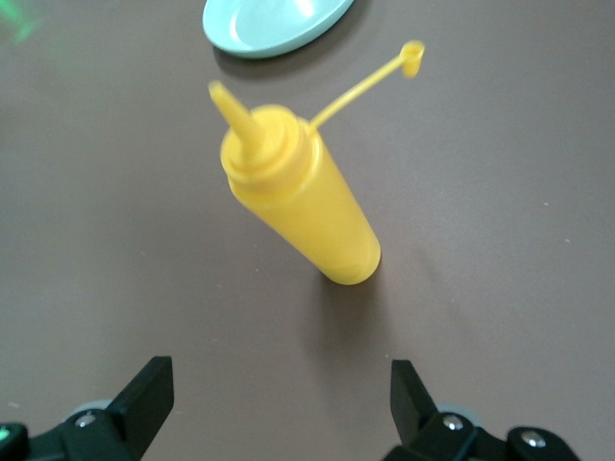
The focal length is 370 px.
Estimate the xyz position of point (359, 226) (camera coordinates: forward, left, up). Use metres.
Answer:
(0.214, -0.029, 0.003)

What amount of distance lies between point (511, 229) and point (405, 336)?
0.338ft

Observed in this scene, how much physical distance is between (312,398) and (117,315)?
0.674 ft

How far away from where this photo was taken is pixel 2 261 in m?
0.438

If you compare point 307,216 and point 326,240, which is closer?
point 307,216

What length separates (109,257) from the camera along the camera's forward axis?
0.378 metres

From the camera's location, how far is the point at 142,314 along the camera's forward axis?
13.18 inches

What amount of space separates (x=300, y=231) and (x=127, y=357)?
23.7 centimetres

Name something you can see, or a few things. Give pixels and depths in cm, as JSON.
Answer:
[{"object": "yellow squeeze bottle", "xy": [299, 197], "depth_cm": 15.6}, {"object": "mint-green plate", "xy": [274, 23], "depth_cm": 41.7}]

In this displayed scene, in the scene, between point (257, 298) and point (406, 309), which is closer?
point (406, 309)

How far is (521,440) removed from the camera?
0.311 feet

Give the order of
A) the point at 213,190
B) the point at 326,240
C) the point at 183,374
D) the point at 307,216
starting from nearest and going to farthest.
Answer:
the point at 307,216
the point at 326,240
the point at 183,374
the point at 213,190

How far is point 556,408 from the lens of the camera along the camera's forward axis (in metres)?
0.207

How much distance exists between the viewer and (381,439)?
230mm

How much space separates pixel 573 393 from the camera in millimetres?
207

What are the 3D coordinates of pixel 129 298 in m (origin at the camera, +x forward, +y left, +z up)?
(0.348, 0.170, -0.062)

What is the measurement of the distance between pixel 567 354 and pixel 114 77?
1.916 feet

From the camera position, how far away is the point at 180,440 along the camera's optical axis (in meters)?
0.278
